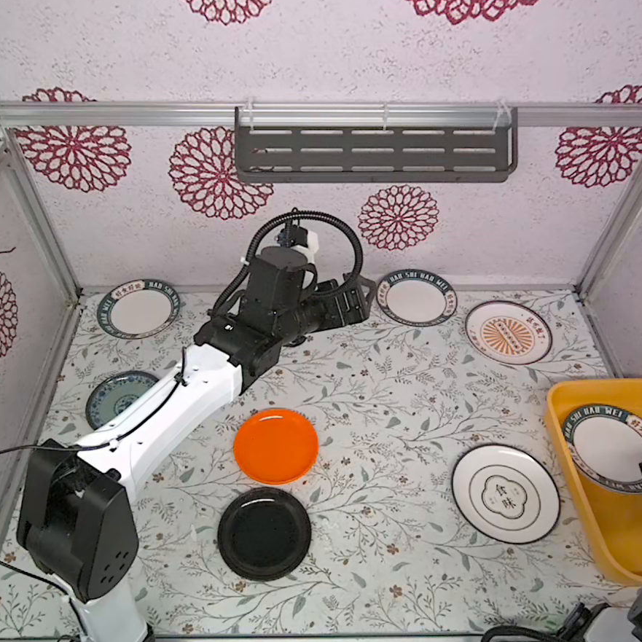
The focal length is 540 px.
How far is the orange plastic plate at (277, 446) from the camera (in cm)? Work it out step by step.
Physical size ≈ 14.8 cm
Endpoints: (248, 417), (306, 475)
Size in pixels = sqrt((306 - 248)^2 + (475 - 417)^2) = 82 px
Depth = focal length * physical size / size in pixels = 540 * 14.8 / 82 = 97.5 cm
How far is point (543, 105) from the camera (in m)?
0.958
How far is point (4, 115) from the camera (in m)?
0.947
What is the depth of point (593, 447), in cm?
96.9
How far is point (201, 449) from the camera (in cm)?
98.8
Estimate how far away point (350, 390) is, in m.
1.069
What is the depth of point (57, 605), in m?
0.817
